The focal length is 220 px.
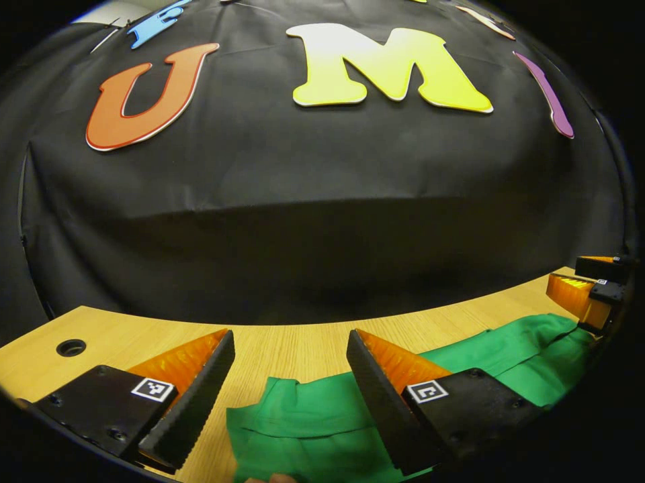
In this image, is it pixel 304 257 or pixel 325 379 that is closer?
pixel 325 379

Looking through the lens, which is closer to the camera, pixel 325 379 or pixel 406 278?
pixel 325 379

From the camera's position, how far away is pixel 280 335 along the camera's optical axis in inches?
9.57

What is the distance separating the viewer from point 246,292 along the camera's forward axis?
0.918ft

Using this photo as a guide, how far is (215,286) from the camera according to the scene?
275 mm

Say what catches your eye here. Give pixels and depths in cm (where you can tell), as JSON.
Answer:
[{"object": "green shirt", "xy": [308, 429]}, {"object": "bench", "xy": [288, 345], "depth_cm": 22.1}]

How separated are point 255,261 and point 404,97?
1.204 feet

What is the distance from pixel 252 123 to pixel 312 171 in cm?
11.9

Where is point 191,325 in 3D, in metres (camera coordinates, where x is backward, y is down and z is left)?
(-0.249, 0.141, 0.189)

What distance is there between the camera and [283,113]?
9.61 inches

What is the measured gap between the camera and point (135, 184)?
9.12 inches

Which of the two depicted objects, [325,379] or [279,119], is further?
[279,119]

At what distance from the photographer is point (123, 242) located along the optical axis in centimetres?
24.4

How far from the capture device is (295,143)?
0.820 feet

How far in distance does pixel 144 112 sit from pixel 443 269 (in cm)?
59.6

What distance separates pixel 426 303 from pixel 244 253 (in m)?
0.29

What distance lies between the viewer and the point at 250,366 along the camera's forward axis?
179mm

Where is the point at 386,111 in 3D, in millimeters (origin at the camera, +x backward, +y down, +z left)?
(-252, -215, -100)
